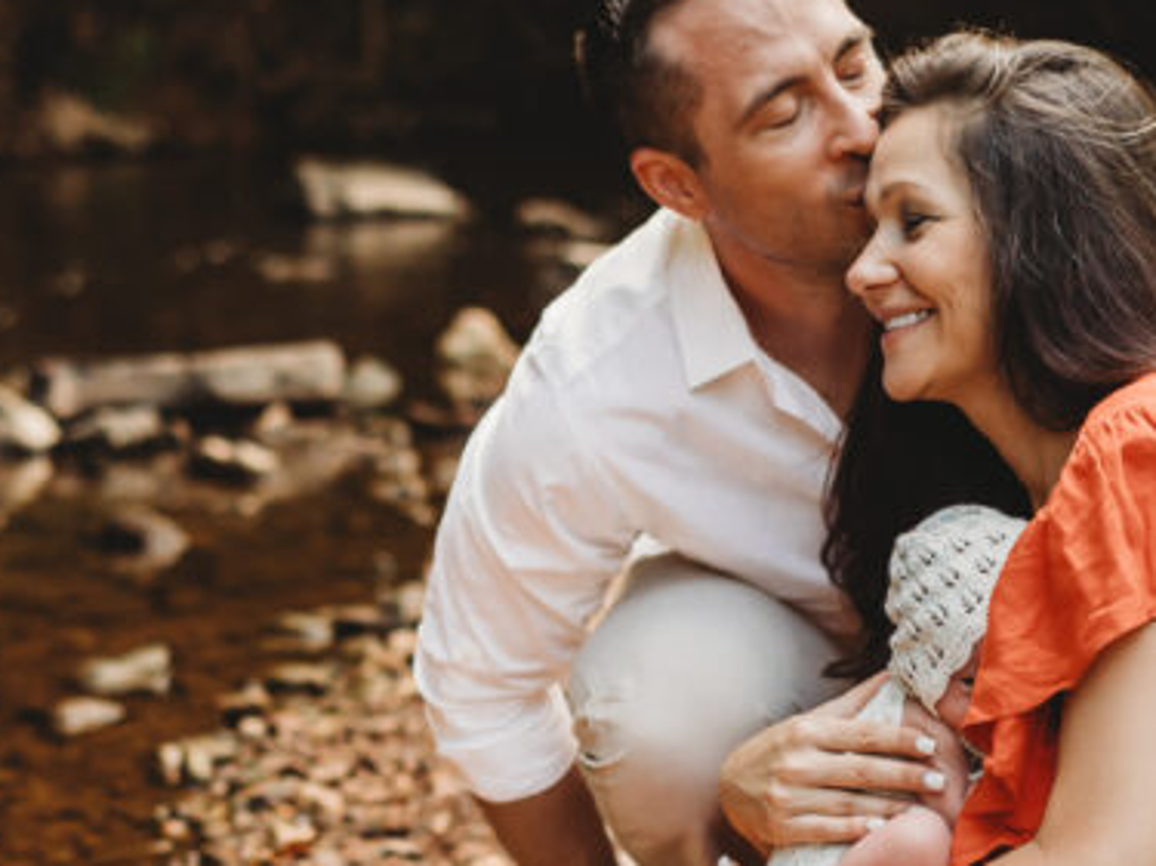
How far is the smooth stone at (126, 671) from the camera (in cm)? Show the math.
Edge pixels: (80, 676), (172, 668)
Actual size ≈ 22.6 cm
Size in pixels = sqrt((172 - 80)^2 + (676 - 668)^2) = 92 px
Focal length ≈ 2670 px
Distance from the camera = focal length * actual size / size in pixels = 2670 * 22.6 / 92 = 655.9 cm
